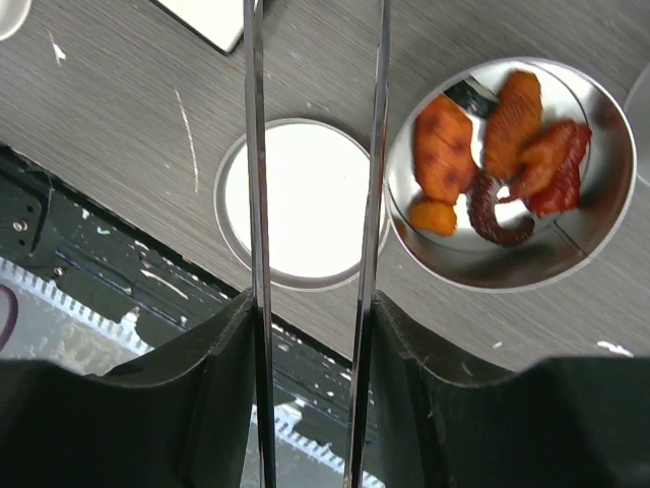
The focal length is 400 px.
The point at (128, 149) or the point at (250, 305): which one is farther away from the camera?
The point at (128, 149).
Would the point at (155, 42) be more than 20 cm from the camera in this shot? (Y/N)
Y.
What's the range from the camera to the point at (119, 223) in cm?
Around 35.8 cm.
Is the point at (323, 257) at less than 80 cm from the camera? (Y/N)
Y.
